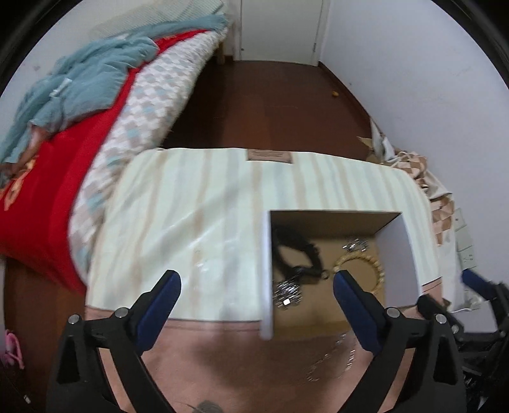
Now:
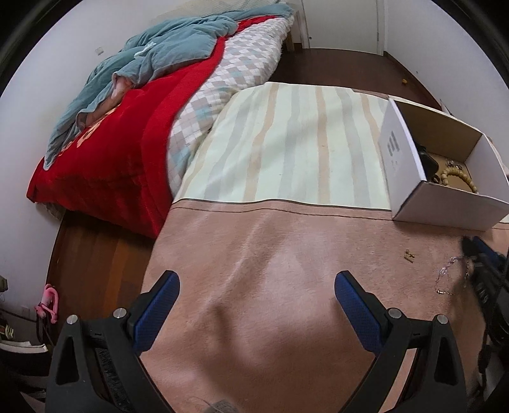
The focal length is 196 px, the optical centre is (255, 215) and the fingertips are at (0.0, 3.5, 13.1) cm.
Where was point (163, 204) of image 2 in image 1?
[80, 287]
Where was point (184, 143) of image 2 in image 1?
[82, 243]
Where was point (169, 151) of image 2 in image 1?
[71, 251]
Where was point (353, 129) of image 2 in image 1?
[234, 222]
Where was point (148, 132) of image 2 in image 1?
[51, 232]
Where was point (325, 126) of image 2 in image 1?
[201, 225]
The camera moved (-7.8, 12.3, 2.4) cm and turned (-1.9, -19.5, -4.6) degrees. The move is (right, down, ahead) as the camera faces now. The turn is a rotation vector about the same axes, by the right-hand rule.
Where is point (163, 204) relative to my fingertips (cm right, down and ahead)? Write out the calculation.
In image 1: (80, 287)
Lens distortion: too large to triangulate
Depth ≈ 30.3 cm
Right of the camera ≈ -15.6 cm
Down from the camera ≈ -1.9 cm
Offset = (right, down, depth) - fingertips = (-15.6, -1.9, 30.3) - (0.0, 3.5, 13.1) = (-15.6, -5.4, 17.2) cm
Between the fingers? no
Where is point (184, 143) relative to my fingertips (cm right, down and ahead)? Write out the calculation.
In image 1: (82, 243)
Lens distortion: too large to triangulate
Depth ≈ 26.2 cm
Right of the camera ≈ -10.7 cm
Down from the camera ≈ -10.7 cm
Offset = (right, down, depth) - fingertips = (-10.7, -10.7, 26.2) - (0.0, 3.5, 13.1) = (-10.7, -14.2, 13.1) cm
Between the fingers? no
